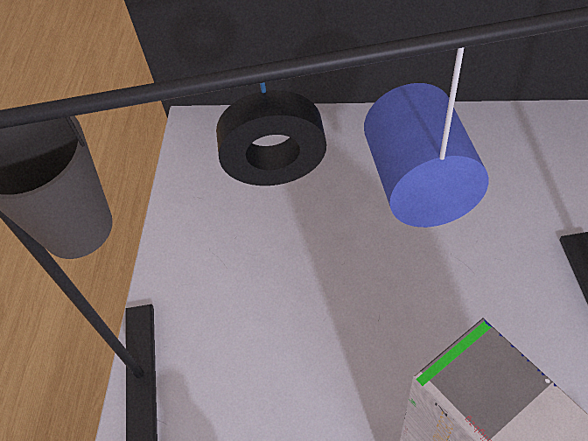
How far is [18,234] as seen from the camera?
1.415ft

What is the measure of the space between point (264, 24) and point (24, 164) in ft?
1.387

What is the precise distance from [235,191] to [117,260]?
1148mm

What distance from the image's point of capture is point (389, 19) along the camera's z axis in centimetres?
75.1

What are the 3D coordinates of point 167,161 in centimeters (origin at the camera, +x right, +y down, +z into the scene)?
(-16.6, -7.8, 84.5)

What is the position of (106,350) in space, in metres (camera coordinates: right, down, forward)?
(-0.501, 0.347, 1.709)

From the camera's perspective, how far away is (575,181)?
30.52 inches

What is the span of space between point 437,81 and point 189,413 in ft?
1.645

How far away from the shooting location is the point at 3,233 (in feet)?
6.383

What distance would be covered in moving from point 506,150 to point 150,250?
0.452 meters

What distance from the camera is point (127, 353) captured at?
0.627 metres

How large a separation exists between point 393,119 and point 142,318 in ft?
1.253

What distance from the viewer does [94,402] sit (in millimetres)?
1634

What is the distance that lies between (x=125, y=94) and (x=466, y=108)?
599 mm

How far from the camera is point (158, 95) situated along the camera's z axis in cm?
34.6

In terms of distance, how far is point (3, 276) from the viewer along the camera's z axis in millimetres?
1862

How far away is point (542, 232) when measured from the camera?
0.742m

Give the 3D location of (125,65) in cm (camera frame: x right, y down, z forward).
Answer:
(-60.4, -55.7, 230.1)
